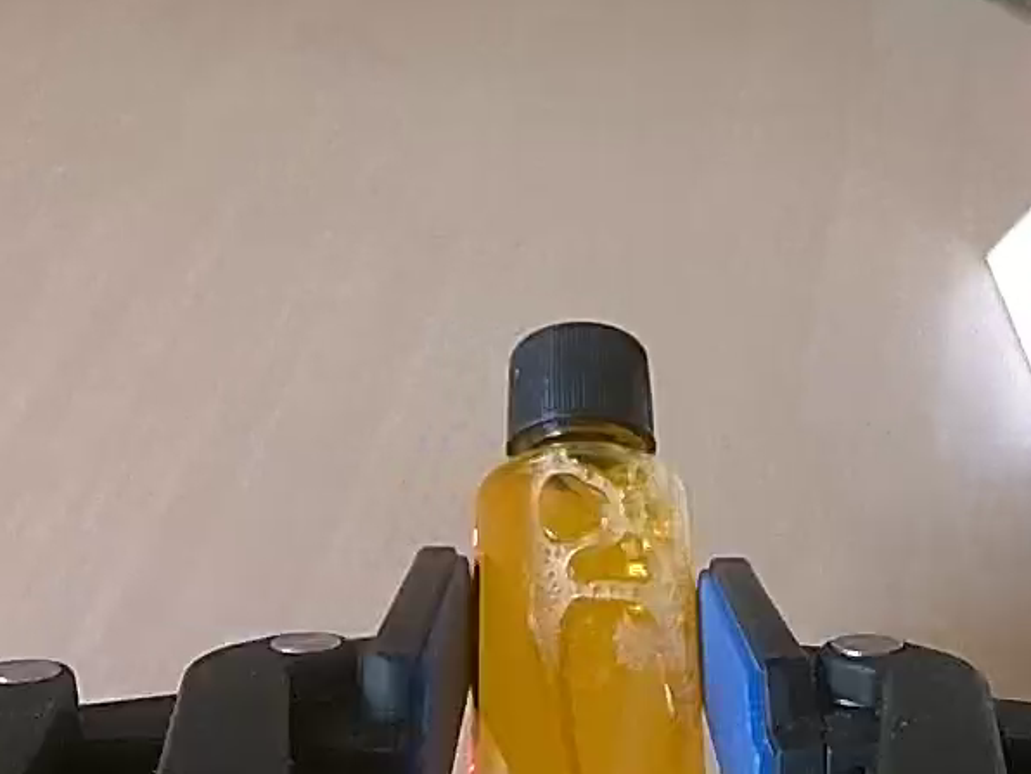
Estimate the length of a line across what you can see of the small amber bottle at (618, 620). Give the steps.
Real size ≈ 2.2 cm
Endpoints: (477, 623), (697, 619)
Size in pixels = sqrt((697 - 477)^2 + (623 - 619)^2) = 220 px
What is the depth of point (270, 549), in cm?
19.8
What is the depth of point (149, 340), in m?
0.212
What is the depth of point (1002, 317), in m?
0.297
